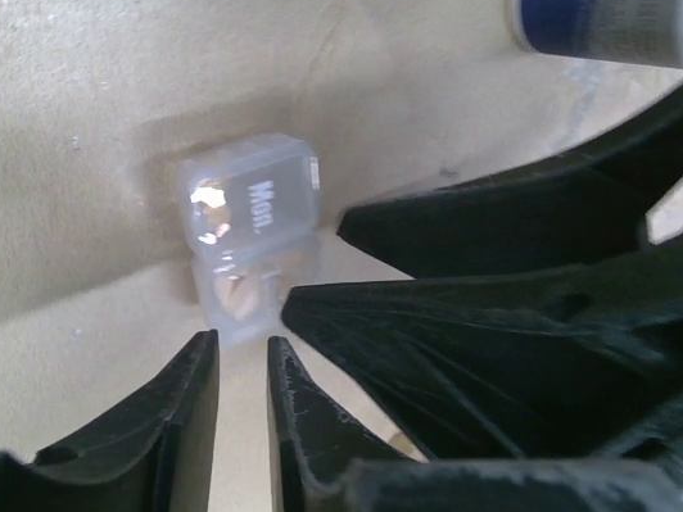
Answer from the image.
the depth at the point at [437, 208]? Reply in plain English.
The range from the camera to the point at [437, 208] is 182 mm.
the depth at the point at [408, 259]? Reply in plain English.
The range from the camera to the point at [408, 259] is 195 mm.
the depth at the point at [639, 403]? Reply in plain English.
The range from the camera to the point at [639, 403] is 121 mm.
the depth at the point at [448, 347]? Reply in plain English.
The range from the camera to the point at [448, 347] is 142 mm.
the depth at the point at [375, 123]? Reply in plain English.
The range from the camera to the point at [375, 123] is 200 mm.
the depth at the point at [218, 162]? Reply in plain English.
The range from the camera to the point at [218, 162] is 149 mm.
